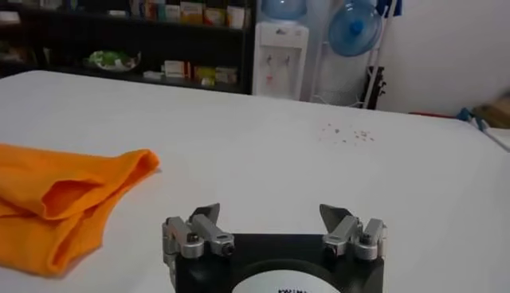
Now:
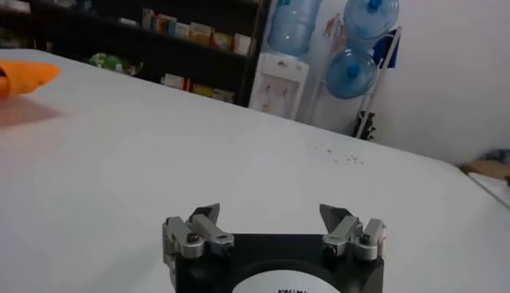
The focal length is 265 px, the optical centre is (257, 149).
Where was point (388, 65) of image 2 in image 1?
[394, 14]
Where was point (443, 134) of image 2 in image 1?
[460, 77]
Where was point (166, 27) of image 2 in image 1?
[156, 12]
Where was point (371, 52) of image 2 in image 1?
[374, 2]
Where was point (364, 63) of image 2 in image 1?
[367, 16]
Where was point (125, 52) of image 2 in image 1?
[121, 46]
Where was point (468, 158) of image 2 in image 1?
[486, 98]
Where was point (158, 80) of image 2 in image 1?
[159, 69]
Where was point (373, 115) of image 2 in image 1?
[382, 68]
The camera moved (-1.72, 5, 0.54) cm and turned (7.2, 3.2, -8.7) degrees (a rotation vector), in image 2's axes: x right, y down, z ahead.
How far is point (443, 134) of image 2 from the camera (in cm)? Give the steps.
Same point in image 1: (460, 77)
Lens distortion: small
Corrected for the turn = (460, 77) rotated by (-7.2, -3.2, 8.7) degrees = (440, 142)
Shift in y = 142 - 134 = 8 px, too small to triangulate
Depth ≈ 185.5 cm
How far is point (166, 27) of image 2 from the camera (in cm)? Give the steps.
Same point in image 1: (156, 12)
Lens distortion: small
Corrected for the turn = (156, 12) rotated by (-7.2, -3.2, 8.7) degrees = (164, 36)
Shift in y = 36 - 27 = 9 px, too small to triangulate
Depth ≈ 180.0 cm
